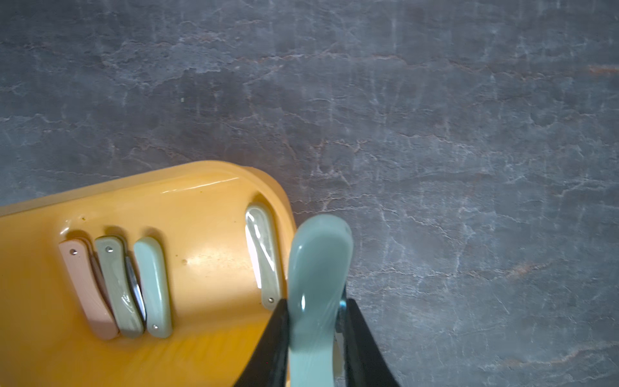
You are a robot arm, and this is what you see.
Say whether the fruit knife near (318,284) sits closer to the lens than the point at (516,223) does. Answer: yes
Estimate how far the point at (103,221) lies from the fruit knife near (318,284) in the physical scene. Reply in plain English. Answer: approx 9.2 inches
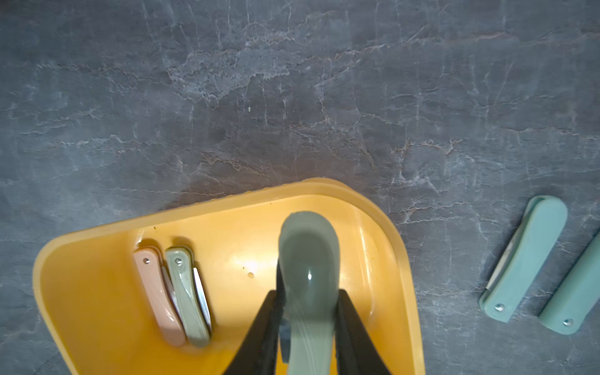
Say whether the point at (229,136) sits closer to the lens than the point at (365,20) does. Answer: no
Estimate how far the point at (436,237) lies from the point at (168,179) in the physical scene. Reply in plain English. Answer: approx 9.1 inches
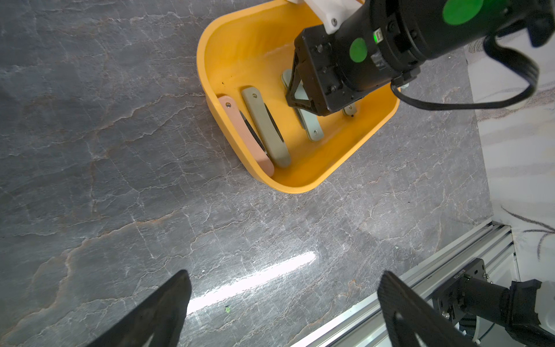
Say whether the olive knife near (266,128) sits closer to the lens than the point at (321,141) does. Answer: yes
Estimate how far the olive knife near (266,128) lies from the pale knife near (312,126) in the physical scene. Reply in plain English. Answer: approx 2.8 inches
